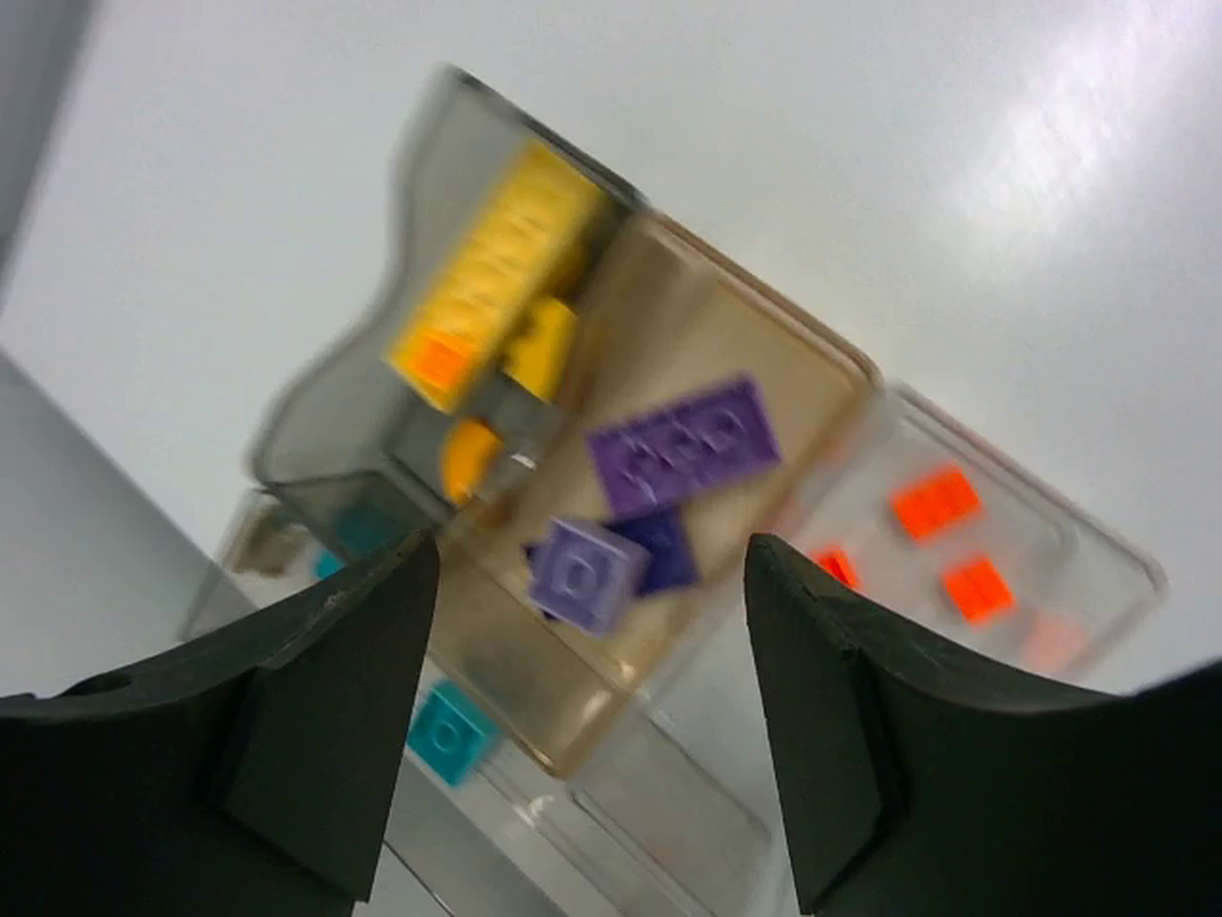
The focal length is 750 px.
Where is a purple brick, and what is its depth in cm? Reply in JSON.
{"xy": [589, 570], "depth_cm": 25.5}
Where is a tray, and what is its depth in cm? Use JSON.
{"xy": [850, 371], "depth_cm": 25.3}
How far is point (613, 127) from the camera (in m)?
0.277
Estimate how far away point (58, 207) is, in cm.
39.7
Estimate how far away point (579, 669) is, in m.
0.291
